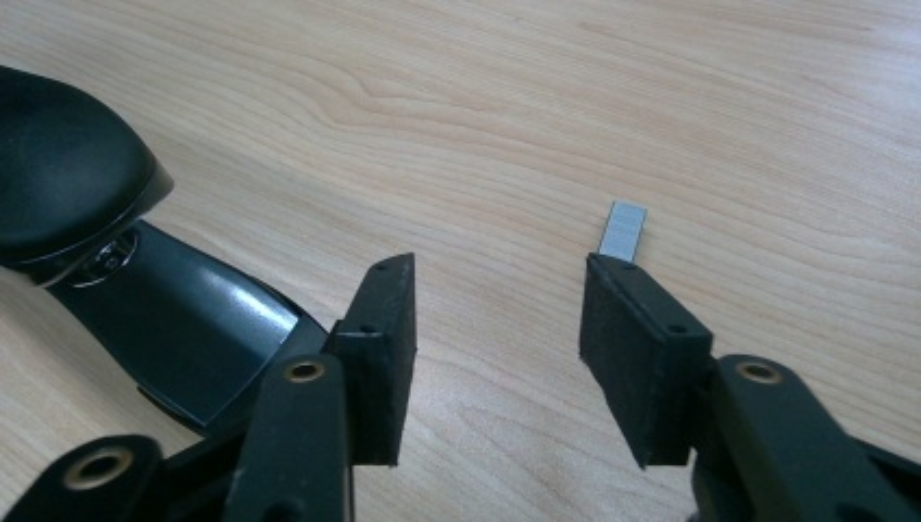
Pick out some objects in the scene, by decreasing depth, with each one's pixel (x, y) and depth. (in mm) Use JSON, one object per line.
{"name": "small grey metal strip", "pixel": [622, 235], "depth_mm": 172}
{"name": "black barcode scanner", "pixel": [196, 333], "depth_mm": 154}

